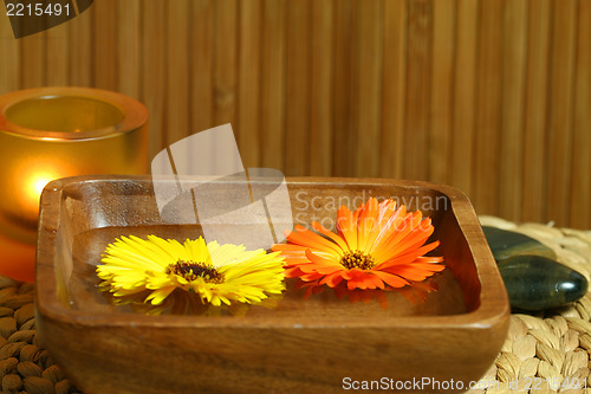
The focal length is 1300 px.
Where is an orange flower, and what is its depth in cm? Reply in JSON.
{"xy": [363, 249], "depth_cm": 44.9}
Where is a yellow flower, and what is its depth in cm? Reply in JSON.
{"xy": [189, 271], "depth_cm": 41.9}
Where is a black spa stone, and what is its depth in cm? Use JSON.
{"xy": [540, 283], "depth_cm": 49.2}
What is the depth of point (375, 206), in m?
0.45
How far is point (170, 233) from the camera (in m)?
0.46
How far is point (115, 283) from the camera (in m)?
0.41
